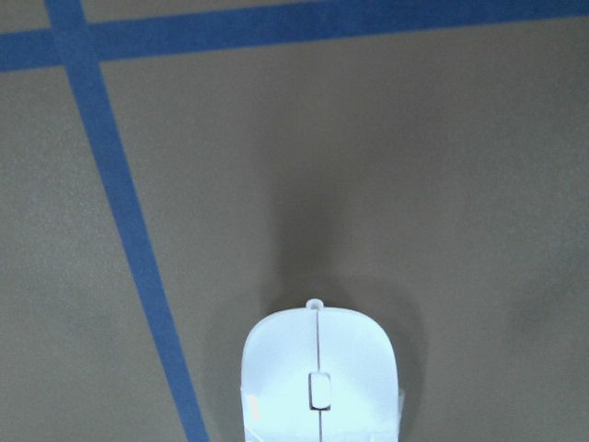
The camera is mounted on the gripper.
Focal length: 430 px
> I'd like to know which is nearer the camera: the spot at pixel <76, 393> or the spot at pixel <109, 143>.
the spot at pixel <109, 143>
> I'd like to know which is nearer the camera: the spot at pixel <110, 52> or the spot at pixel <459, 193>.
the spot at pixel <110, 52>
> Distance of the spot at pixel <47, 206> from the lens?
about 15 centimetres
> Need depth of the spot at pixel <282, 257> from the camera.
about 16 centimetres
